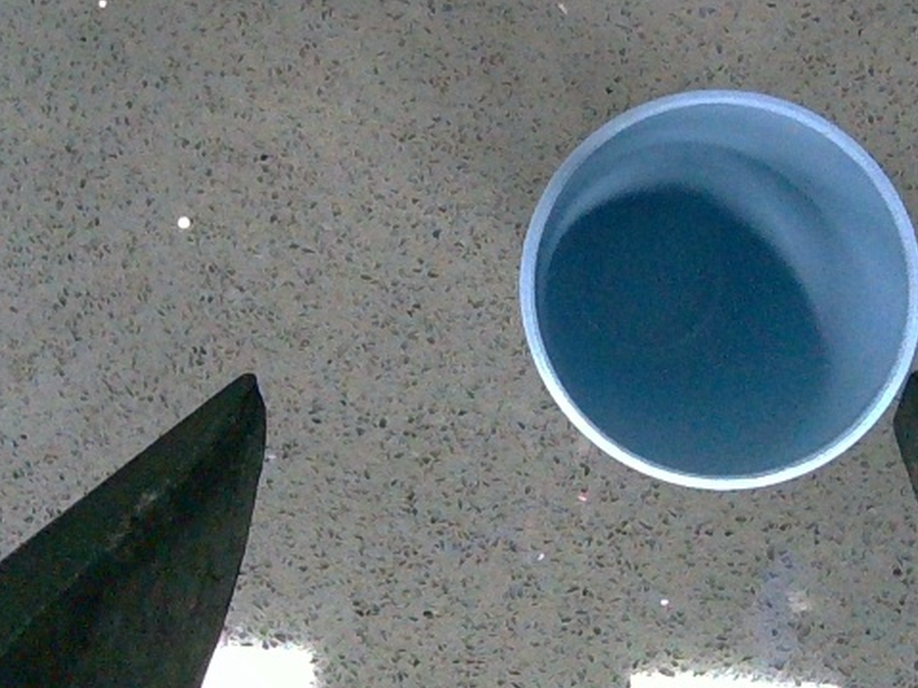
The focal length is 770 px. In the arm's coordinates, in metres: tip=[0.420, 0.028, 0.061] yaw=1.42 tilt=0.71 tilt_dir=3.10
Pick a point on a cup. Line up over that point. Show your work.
Cup: pixel (723, 282)
Where the gripper would land: (562, 395)
Error right in the picture ≈ 0.052 m
Error up in the picture ≈ 0.035 m
Picture right, in the arm's axes = (cos(yaw), sin(yaw)) = (cos(1.42), sin(1.42)) = (0.150, 0.989)
Picture up, in the arm's axes = (-sin(yaw), cos(yaw)) = (-0.989, 0.150)
Move = error right × picture right + error up × picture up = 0.052 × (0.150, 0.989) + 0.035 × (-0.989, 0.150) = (-0.027, 0.057) m
Goal = tip + move = (0.420, 0.028) + (-0.027, 0.057) = (0.393, 0.085) m
Length of the move = √((-0.027)² + 0.057²) = 0.063 m
Lined up already (within 0.02 m)? 0.063 ≥ 0.02, so no
